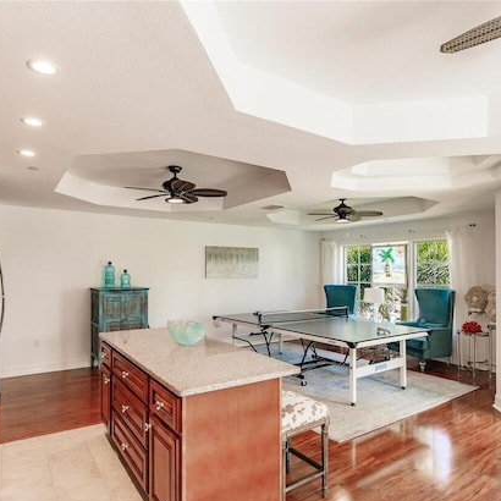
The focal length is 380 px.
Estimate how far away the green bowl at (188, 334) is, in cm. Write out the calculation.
Endpoints: (168, 332), (205, 332)
True size ≈ 26.4 cm
Size in the image = 205 − 168 = 37 px
Distance = focal length × true size / size in the image = 380 × 26.4 / 37 = 271.1 cm
